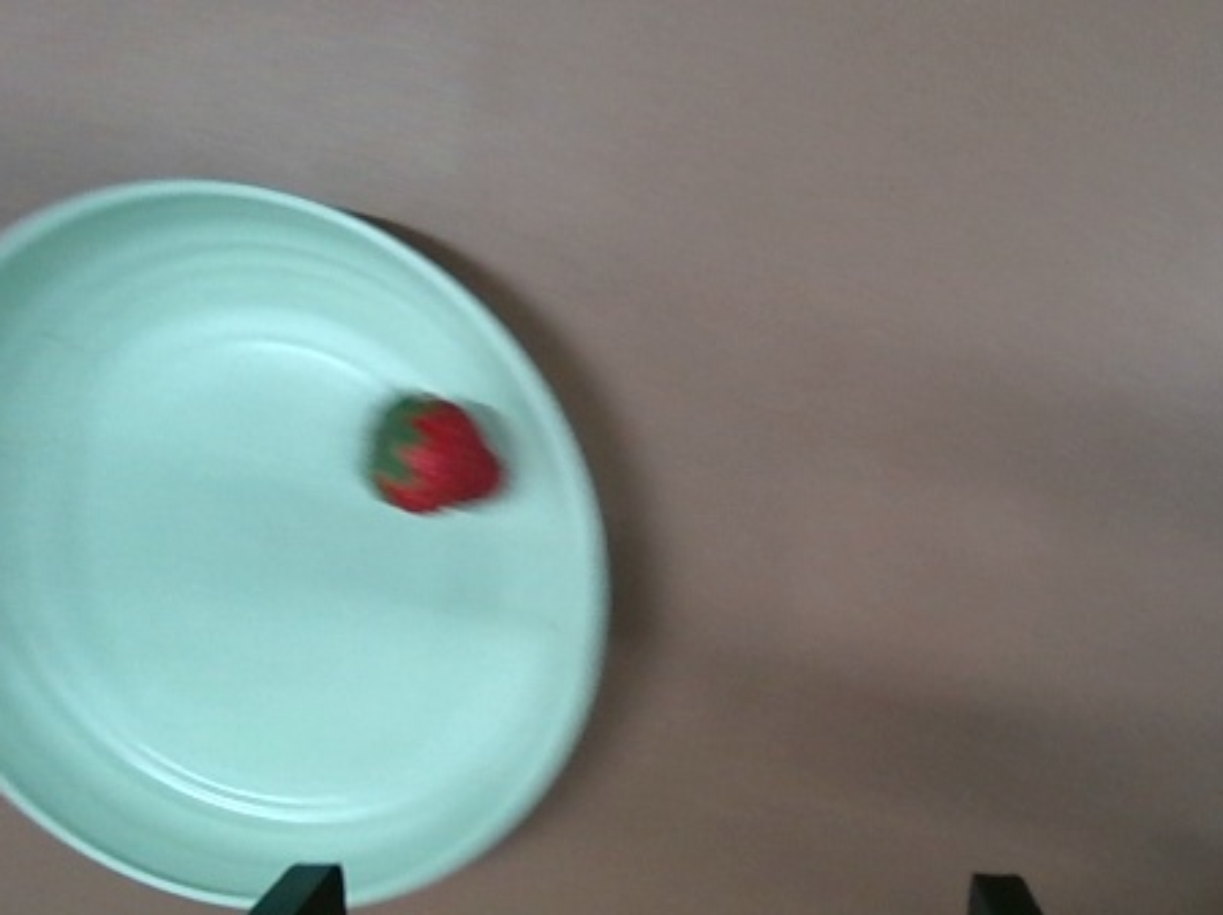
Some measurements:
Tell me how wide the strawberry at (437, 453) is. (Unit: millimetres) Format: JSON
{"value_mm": 30}
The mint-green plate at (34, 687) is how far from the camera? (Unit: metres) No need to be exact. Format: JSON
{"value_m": 0.30}
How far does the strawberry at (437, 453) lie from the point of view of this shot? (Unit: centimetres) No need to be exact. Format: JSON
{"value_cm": 26}
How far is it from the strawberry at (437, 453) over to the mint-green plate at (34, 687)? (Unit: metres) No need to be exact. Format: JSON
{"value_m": 0.15}
